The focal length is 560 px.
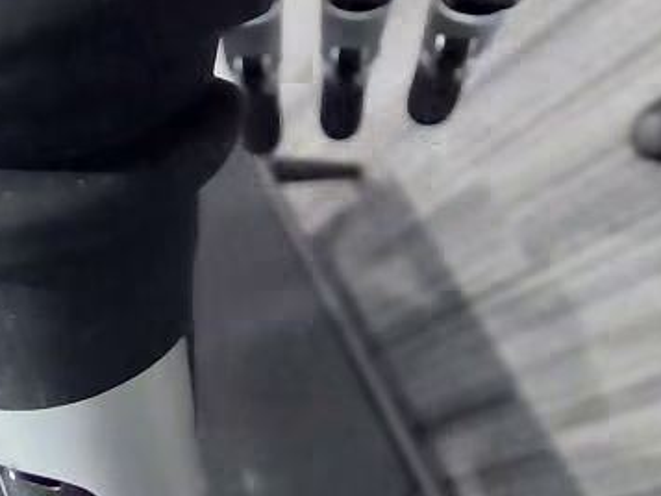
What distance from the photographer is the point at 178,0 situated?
49mm

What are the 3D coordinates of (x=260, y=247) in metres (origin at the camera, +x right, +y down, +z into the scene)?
(-0.058, -0.002, 0.450)

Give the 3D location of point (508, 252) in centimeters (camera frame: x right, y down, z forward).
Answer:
(19.2, 0.3, 62.5)

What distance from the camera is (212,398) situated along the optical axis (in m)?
0.361

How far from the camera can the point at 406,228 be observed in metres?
0.688

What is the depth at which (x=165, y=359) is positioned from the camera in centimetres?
7.3

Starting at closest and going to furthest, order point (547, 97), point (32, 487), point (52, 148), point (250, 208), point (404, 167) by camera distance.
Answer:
point (52, 148)
point (32, 487)
point (250, 208)
point (547, 97)
point (404, 167)

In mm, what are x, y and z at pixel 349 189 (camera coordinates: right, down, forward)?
(22, -77, 721)

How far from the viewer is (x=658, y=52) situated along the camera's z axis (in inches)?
19.93

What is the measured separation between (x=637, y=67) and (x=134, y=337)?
57.2 cm

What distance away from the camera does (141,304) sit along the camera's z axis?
64 millimetres

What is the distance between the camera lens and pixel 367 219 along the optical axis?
2.350 feet

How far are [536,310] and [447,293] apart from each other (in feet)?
0.328

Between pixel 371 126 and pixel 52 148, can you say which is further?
pixel 371 126

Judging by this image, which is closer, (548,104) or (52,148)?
(52,148)

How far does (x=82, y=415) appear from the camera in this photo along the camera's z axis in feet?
0.219

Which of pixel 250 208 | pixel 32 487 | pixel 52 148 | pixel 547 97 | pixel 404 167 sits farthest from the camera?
pixel 404 167

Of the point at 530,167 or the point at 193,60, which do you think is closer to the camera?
the point at 193,60

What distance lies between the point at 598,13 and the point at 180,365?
0.572 metres

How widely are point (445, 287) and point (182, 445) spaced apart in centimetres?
61.6

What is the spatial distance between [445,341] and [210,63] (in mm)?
659

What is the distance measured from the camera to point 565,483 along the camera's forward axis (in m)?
0.639
